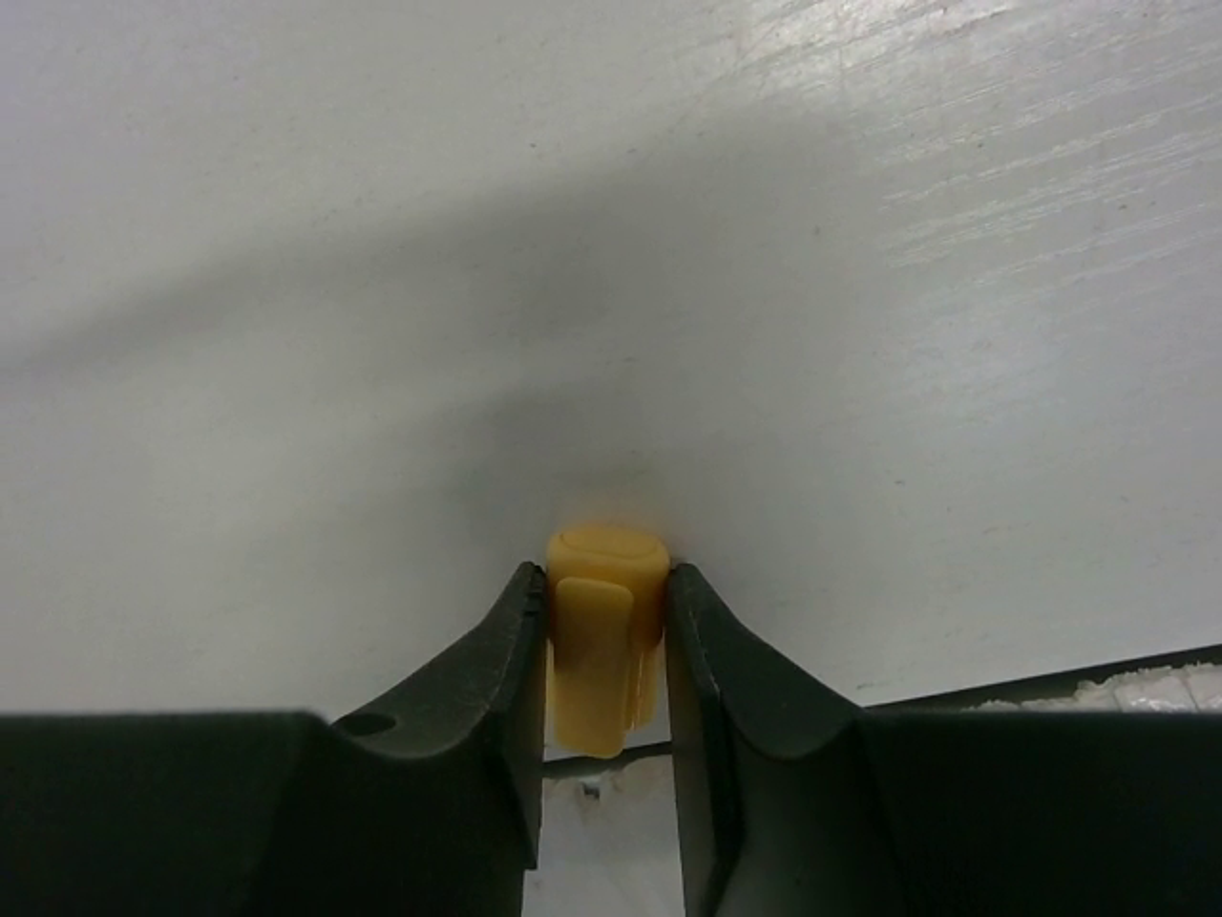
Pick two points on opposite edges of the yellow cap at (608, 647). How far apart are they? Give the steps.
Real size ≈ 4.5 cm
Edges: (608, 526), (608, 757)
Size in pixels = 757 − 526 = 231 px
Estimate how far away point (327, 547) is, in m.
0.158
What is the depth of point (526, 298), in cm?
13.2
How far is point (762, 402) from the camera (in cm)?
13.2
